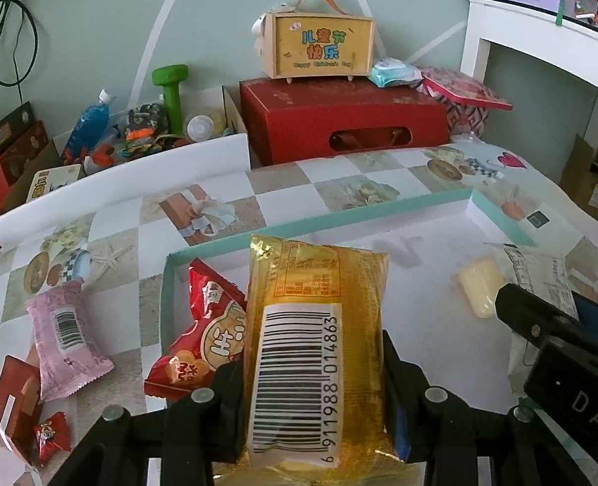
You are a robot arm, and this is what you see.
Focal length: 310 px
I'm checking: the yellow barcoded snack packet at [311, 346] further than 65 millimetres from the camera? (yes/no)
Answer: Yes.
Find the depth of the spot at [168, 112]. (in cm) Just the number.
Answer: 52.1
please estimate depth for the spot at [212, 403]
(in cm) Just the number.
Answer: 7.2
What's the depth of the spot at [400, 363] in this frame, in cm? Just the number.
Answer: 8.9
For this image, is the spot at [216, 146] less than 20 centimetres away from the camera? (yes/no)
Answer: No.
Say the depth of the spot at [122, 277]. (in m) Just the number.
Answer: 0.236
